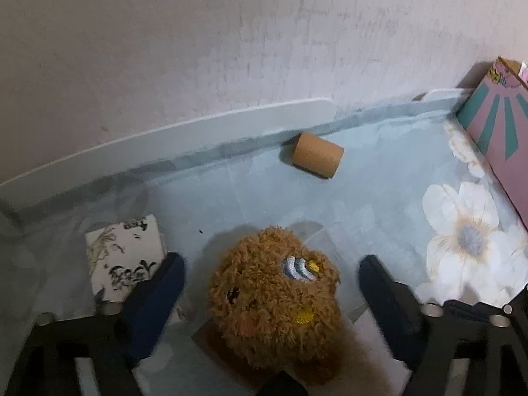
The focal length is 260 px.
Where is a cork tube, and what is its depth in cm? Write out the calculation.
Pixel: (315, 155)
Opposite edges: (296, 146), (338, 164)
Apparent size = sqrt((338 - 296)**2 + (164 - 146)**2) = 46 px
True size ~ 2.9 cm
Depth = focal length * true size / apparent size = 260 * 2.9 / 46 = 16.4 cm
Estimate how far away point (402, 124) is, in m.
0.207
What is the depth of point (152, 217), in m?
0.140
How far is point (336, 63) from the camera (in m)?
0.152
